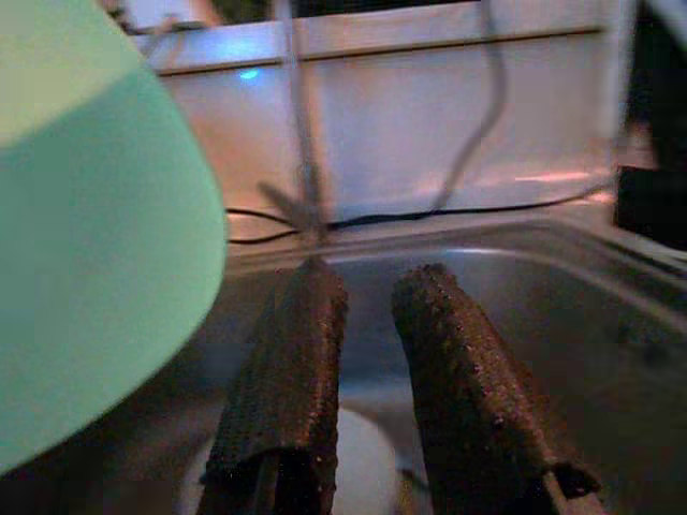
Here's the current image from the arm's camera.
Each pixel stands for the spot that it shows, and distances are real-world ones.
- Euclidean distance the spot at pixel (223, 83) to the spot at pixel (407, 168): 0.232 m.
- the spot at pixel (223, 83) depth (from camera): 0.474 m.
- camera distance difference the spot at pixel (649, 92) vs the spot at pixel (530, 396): 0.296 m.
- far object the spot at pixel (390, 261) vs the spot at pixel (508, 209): The spot at pixel (508, 209).
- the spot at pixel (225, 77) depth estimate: 0.472 m.
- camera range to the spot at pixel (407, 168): 0.523 m.
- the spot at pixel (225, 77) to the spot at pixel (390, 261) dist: 0.270 m.
